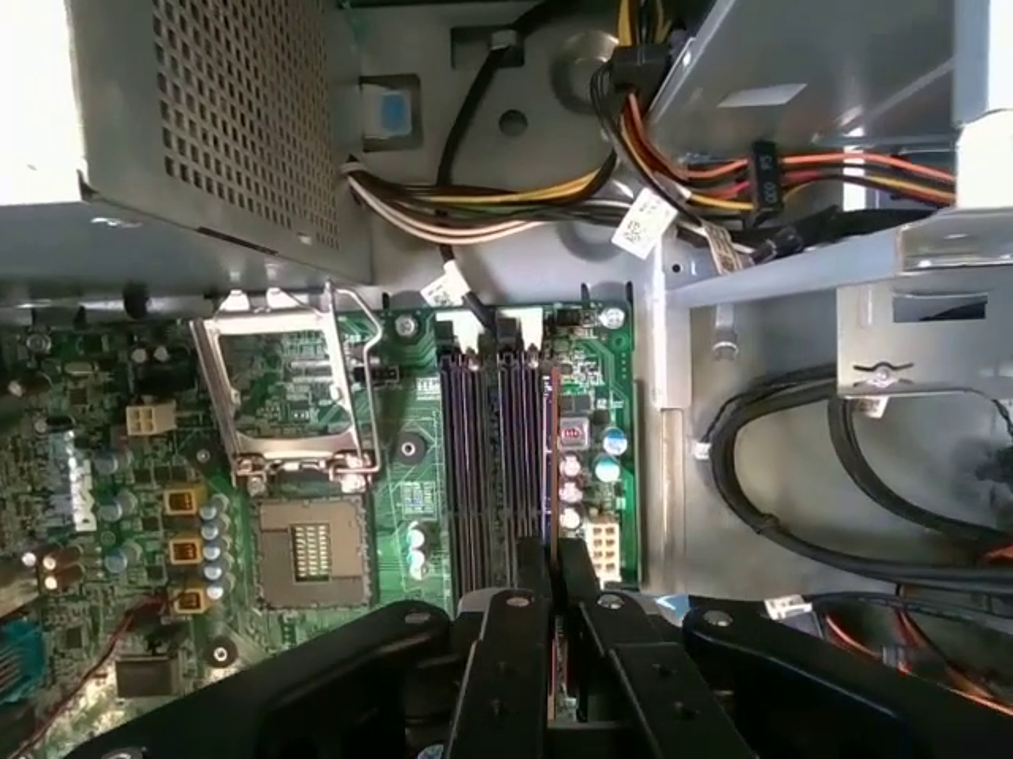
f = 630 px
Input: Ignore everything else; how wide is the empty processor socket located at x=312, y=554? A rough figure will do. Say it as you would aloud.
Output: Four centimetres
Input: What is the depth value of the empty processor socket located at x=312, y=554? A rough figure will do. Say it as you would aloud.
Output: Twenty-three centimetres
